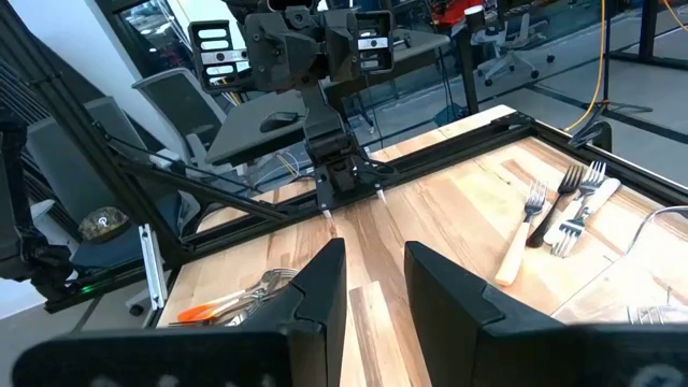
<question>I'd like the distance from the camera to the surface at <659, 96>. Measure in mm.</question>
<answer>It's 2209 mm away.</answer>
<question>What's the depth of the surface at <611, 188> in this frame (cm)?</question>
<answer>Roughly 46.5 cm from the viewpoint.</answer>
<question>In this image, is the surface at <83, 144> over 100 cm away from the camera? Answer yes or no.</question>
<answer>no</answer>
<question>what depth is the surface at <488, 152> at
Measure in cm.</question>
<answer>It's about 66.3 cm away.</answer>
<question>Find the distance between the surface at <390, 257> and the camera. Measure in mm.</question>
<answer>Somewhere near 509 mm.</answer>
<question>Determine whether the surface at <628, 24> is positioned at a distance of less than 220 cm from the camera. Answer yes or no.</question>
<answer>no</answer>
